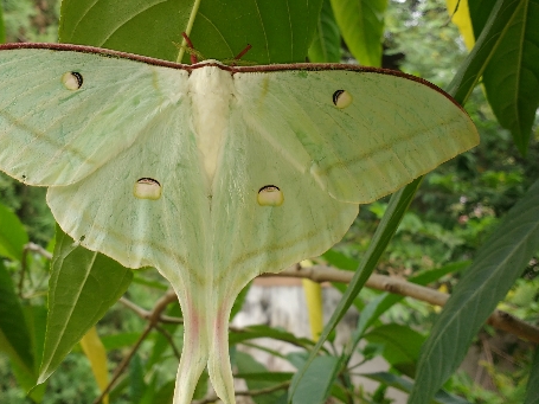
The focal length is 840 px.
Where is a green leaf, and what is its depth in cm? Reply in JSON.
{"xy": [363, 268], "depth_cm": 21.1}
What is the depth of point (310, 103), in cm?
20.2
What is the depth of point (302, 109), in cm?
20.3
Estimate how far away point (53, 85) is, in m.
0.198
